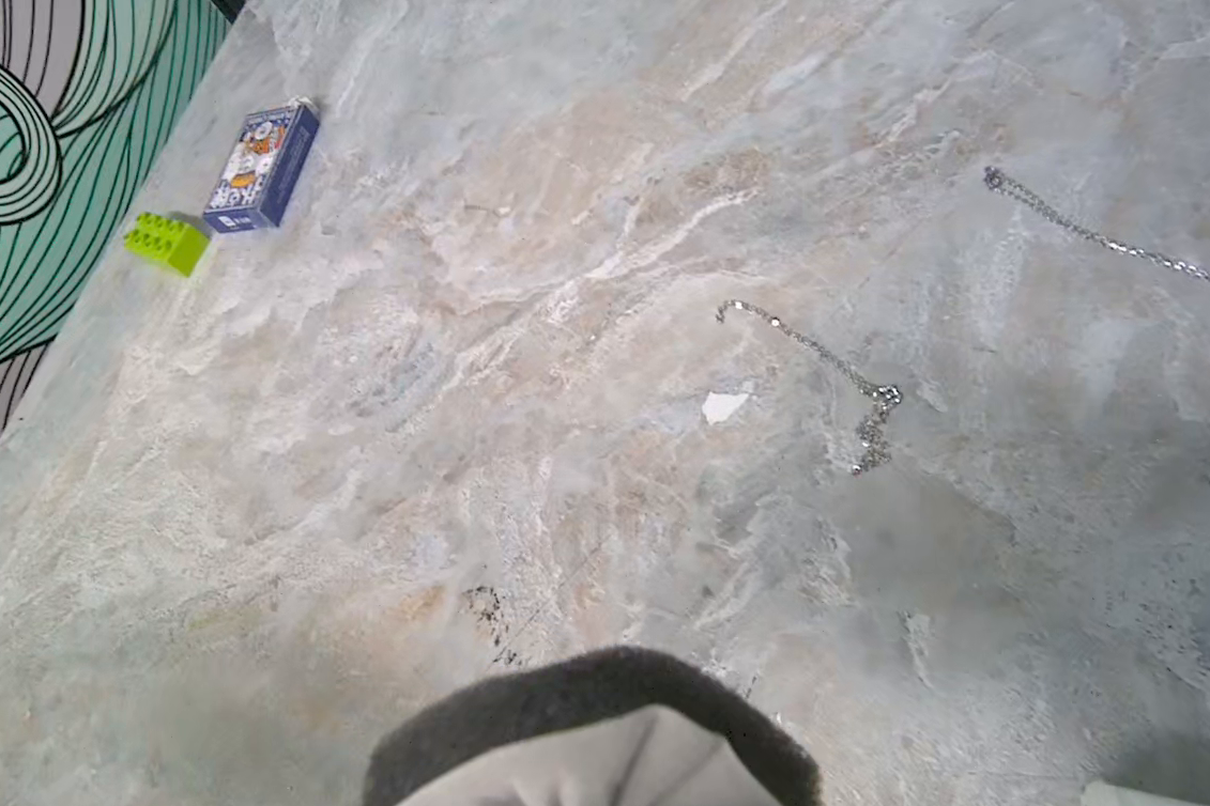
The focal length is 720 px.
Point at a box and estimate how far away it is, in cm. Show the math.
Position in the image: (272, 146)
Endpoints: (236, 231), (288, 103)
Size in pixels = √((288 − 236)² + (231 − 103)²) = 138 px
Real size ≈ 10.0 cm
Depth = focal length × real size ÷ size in pixels = 720 × 10.0 ÷ 138 = 52.2 cm
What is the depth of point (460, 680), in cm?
32.1
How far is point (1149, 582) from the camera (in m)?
0.242
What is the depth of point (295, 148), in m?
0.524
